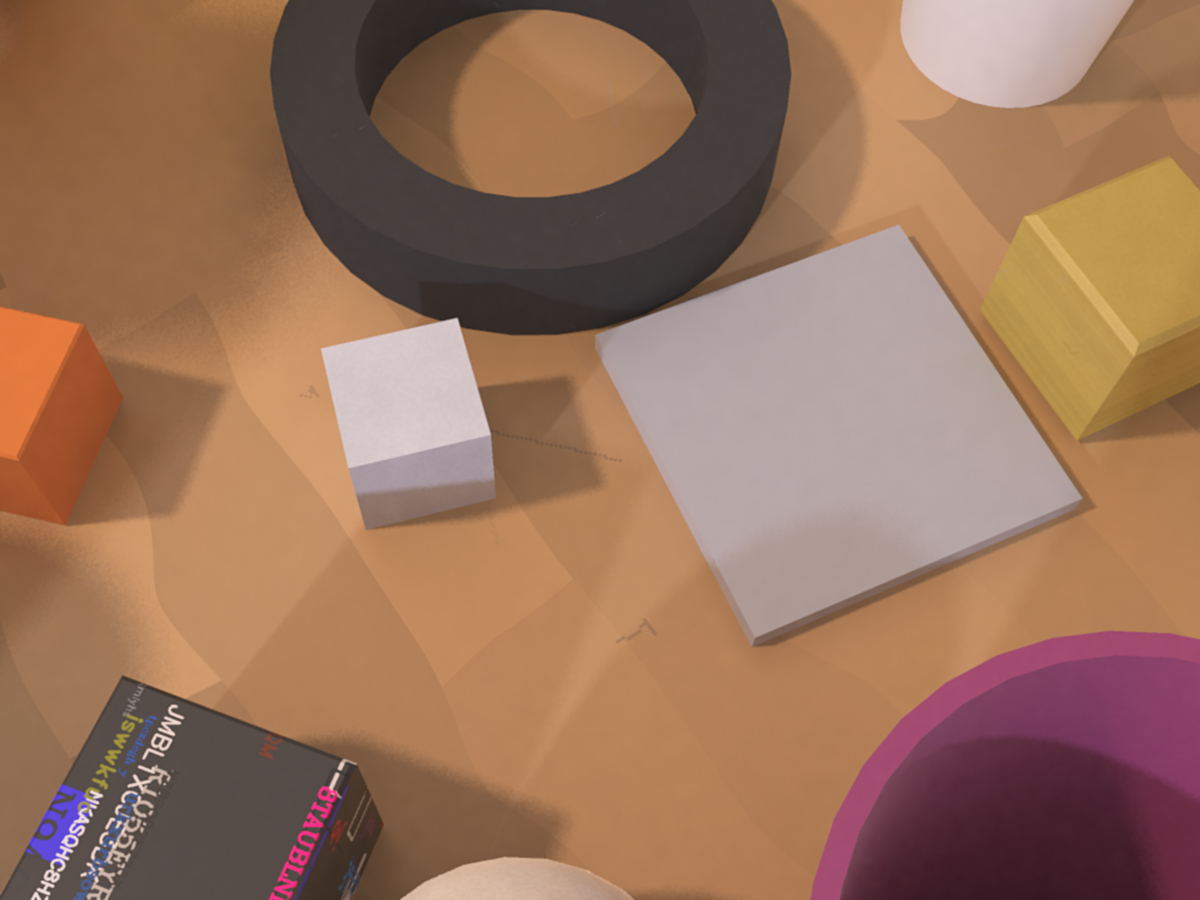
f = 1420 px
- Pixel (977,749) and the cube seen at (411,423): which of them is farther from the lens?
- Looks like the cube seen at (411,423).
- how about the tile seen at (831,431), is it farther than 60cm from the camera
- No
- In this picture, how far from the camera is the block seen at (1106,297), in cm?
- That's 26.5cm.
